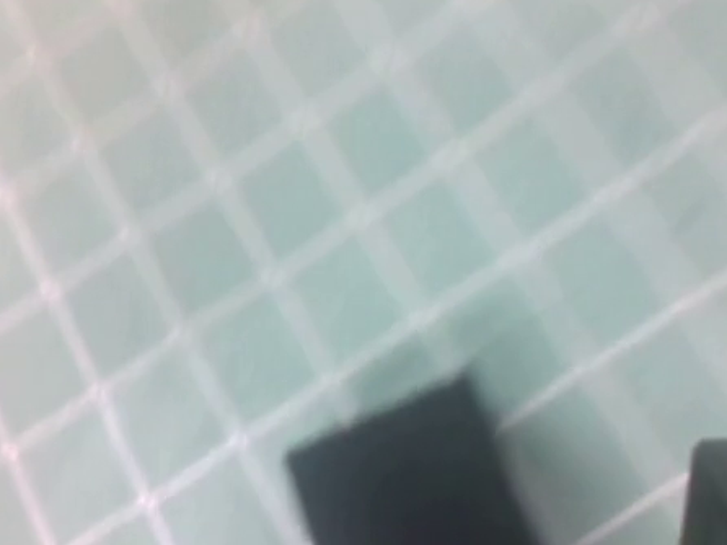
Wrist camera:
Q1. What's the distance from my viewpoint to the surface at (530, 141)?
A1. The surface at (530, 141) sits about 0.374 m away.

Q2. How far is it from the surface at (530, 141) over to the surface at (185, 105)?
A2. Around 0.143 m.

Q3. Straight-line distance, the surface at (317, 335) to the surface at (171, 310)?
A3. roughly 0.060 m

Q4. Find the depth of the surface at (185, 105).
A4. Close to 0.412 m.

